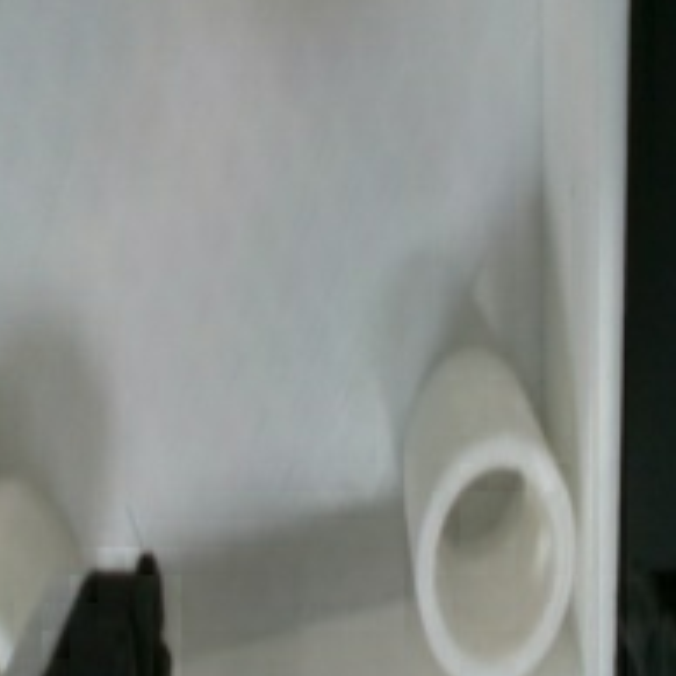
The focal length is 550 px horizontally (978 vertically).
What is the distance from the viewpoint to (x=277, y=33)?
0.12 m

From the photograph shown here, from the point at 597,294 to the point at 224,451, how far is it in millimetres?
90

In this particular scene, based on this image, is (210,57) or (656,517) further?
(656,517)

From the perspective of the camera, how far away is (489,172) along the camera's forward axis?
0.419ft

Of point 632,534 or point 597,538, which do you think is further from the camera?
point 632,534

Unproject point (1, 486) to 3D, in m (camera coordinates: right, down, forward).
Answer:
(-0.080, 0.020, 0.134)

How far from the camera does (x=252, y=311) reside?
133 millimetres

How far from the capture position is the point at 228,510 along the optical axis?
14.2 cm

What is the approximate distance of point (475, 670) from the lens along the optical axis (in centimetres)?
12.8

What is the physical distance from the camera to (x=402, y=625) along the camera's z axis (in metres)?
0.14

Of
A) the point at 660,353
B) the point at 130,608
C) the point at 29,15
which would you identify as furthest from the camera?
the point at 660,353

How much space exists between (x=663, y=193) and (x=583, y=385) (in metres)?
0.04

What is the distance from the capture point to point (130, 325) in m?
0.13

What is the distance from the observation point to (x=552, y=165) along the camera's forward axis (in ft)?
0.41

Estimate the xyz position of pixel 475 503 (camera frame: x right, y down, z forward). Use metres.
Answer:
(0.036, 0.024, 0.143)

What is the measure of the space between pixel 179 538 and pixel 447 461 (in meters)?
0.07

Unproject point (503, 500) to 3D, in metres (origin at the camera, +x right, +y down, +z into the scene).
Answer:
(0.043, 0.024, 0.142)

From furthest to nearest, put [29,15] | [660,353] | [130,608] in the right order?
1. [660,353]
2. [29,15]
3. [130,608]

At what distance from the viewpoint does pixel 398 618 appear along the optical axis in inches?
5.75

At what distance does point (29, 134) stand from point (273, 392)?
63mm

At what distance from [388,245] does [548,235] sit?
0.04 m

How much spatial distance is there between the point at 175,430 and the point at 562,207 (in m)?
0.10
